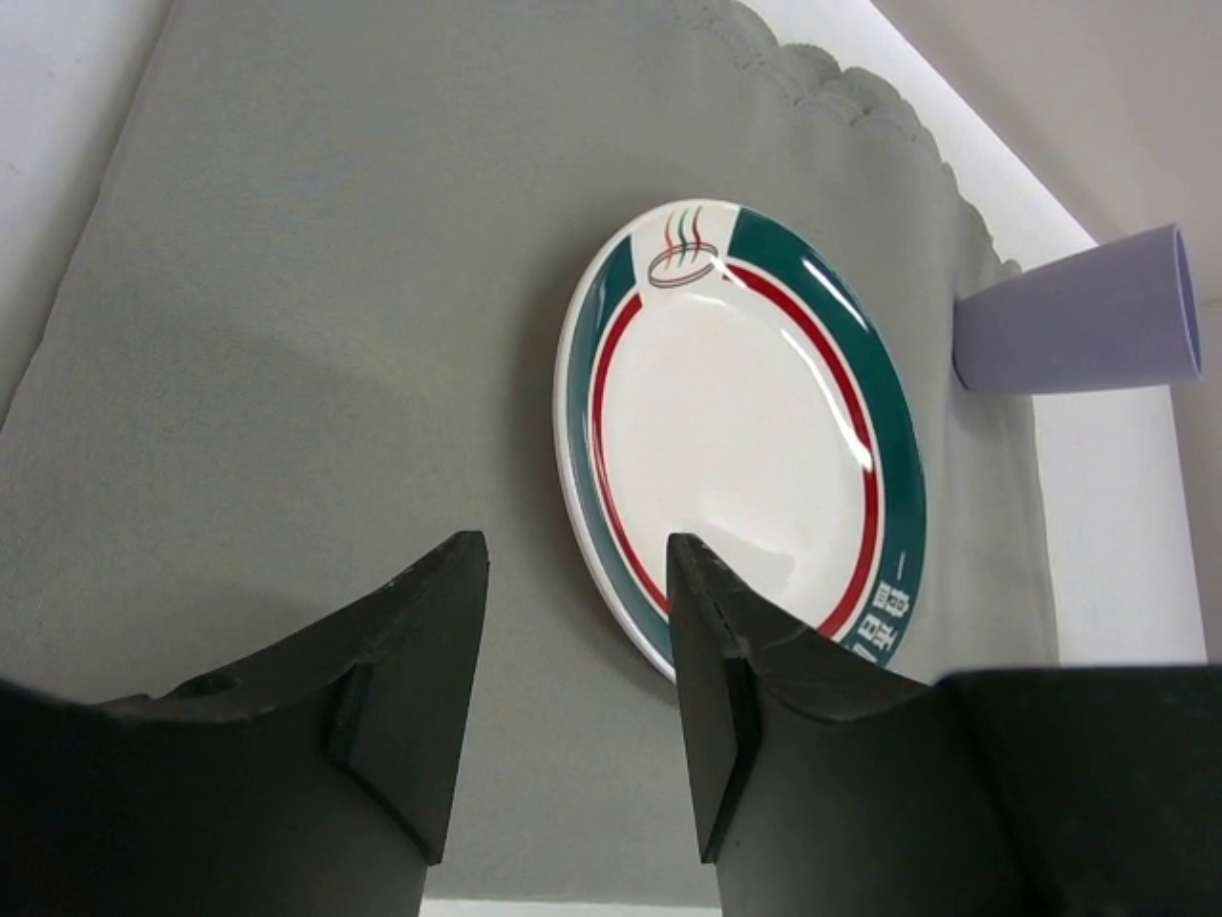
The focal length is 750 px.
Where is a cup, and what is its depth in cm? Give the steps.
Location: (1079, 316)
Opposite edges: (1061, 259), (1085, 391)
Apparent size = √((1085 − 1061)² + (391 − 259)²) = 134 px
Actual size ≈ 7.0 cm
Distance = focal length × actual size / apparent size = 750 × 7.0 / 134 = 39.2 cm
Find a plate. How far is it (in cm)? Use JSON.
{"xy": [736, 440], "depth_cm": 29.9}
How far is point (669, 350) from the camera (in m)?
0.285
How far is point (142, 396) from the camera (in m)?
0.176
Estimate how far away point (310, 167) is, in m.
0.213
